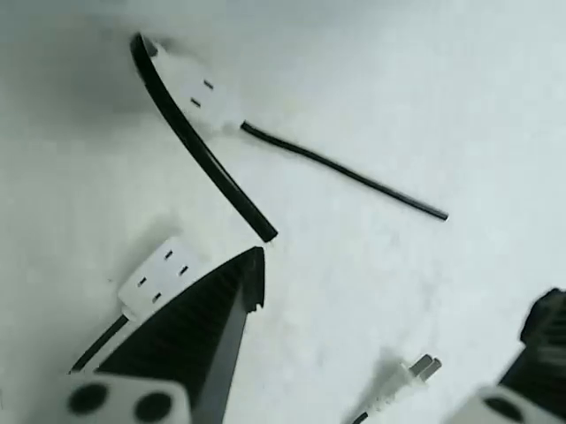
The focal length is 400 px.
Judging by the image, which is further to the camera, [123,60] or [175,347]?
[123,60]

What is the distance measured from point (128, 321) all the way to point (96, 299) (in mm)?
25

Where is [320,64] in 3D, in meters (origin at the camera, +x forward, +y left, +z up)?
(0.250, -0.027, 0.089)

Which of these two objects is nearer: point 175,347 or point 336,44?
point 175,347

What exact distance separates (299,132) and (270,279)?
95 millimetres

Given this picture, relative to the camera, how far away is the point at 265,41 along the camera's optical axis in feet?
0.821

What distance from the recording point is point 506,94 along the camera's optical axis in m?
0.247

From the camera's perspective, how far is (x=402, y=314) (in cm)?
25.5

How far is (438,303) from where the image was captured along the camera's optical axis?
0.254 metres

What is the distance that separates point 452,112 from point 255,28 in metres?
0.133

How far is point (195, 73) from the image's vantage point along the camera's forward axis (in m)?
0.252

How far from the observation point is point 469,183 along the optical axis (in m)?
0.250

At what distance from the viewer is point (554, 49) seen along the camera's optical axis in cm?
24.5

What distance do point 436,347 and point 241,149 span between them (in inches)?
6.91

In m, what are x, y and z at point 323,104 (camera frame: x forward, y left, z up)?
(0.251, -0.029, 0.064)

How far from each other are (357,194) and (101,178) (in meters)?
0.165

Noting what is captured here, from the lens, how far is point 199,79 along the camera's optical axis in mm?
252

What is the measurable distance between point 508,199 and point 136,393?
24.6 centimetres

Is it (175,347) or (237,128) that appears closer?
(175,347)

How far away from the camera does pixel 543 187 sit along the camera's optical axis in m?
0.248

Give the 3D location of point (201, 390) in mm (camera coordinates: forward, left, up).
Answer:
(79, 15, -36)
